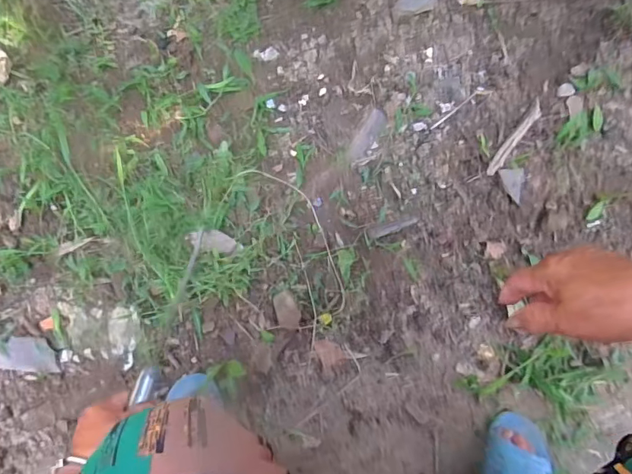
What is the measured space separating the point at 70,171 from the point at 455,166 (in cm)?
57.1

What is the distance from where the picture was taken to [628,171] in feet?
2.409

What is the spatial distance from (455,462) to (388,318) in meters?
0.213

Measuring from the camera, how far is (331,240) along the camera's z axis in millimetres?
691

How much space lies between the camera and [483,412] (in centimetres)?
65.8

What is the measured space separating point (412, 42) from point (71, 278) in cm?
61.4

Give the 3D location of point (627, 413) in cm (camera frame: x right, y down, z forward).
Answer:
(45.7, 26.0, 69.9)

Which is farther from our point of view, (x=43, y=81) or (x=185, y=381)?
(x=43, y=81)

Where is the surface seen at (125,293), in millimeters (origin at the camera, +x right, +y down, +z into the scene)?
(-268, 79, 628)

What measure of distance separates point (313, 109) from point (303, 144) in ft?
0.200

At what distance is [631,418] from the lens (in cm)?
69.6

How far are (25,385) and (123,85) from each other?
501mm

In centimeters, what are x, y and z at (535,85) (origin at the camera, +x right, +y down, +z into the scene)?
(33.0, -22.8, 70.4)

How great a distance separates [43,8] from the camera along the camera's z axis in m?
0.846

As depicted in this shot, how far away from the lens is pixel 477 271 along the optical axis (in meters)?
0.714

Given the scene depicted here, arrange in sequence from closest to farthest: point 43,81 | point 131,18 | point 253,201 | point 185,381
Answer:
point 185,381 < point 253,201 < point 43,81 < point 131,18

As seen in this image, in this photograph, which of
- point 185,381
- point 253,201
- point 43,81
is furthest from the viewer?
point 43,81

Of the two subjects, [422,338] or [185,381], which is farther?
[422,338]

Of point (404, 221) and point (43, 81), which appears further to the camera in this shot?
point (43, 81)

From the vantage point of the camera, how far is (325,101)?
2.417 ft

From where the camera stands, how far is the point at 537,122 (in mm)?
695

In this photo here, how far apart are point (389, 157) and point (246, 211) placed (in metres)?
0.233

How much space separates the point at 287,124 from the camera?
739mm
